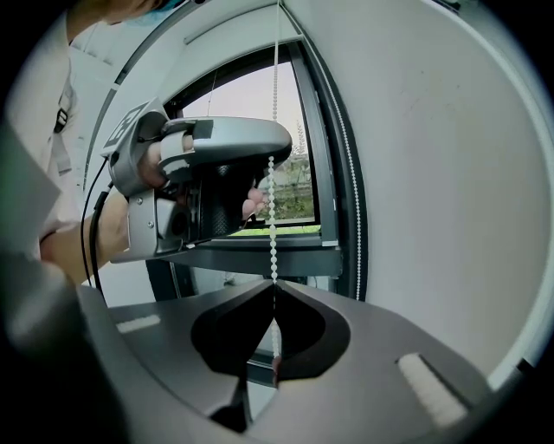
Tell me how far into the scene the point at (x=343, y=159) sits, measured from the camera.
A. 16.4 inches B. 8.3 inches
Answer:
B.
For this image, is the camera closer to the point at (x=231, y=105) or not, when compared with the point at (x=214, y=249)?
A. Yes B. No
Answer:
B.
Tell me how far into the scene the point at (x=257, y=100) sits, measured from the camera.
A. 17.8 inches B. 9.8 inches
Answer:
A.
Give me the depth of the point at (x=338, y=271).
A. 14.9 inches B. 10.4 inches
Answer:
B.
